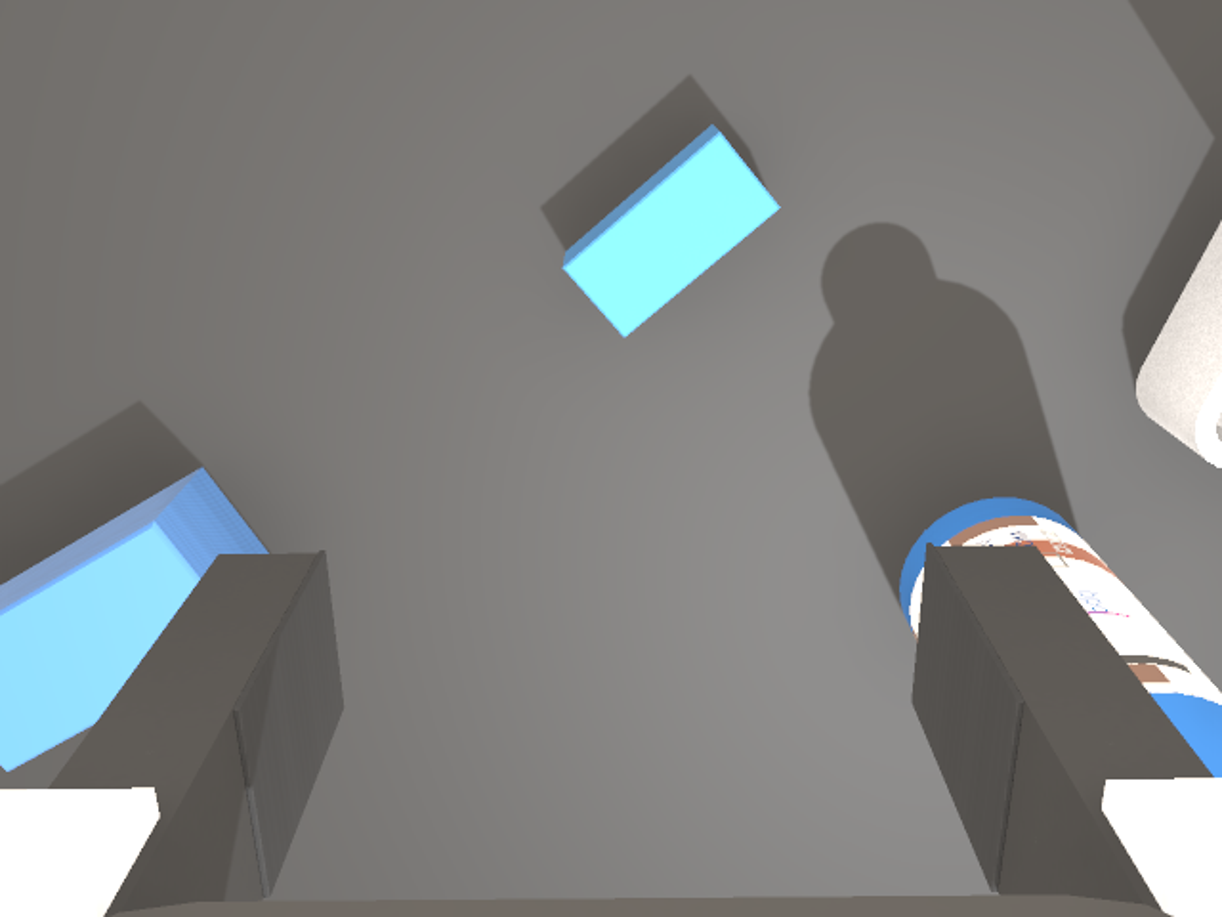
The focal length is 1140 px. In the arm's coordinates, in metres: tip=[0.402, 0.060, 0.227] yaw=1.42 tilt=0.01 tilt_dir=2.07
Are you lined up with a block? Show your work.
Block: pixel (669, 232)
Going straight down, the gripper lands at: (616, 260)
Offset right in the picture ≈ 0.015 m
Offset up in the picture ≈ 0.008 m
Picture right, in the arm's axes = (cos(yaw), sin(yaw)) = (cos(1.42), sin(1.42)) = (0.150, 0.989)
Picture up, in the arm's axes = (-sin(yaw), cos(yaw)) = (-0.989, 0.150)
Move = offset right · picture right + offset up · picture up = 0.015 · (0.150, 0.989) + 0.008 · (-0.989, 0.150) = (-0.006, 0.016) m
New position = tip + move = (0.402, 0.060) + (-0.006, 0.016) = (0.396, 0.076) m
Distance to move = √((-0.006)² + 0.016²) = 0.017 m
Lined up (within 0.02 m)? 0.017 < 0.02, so yes
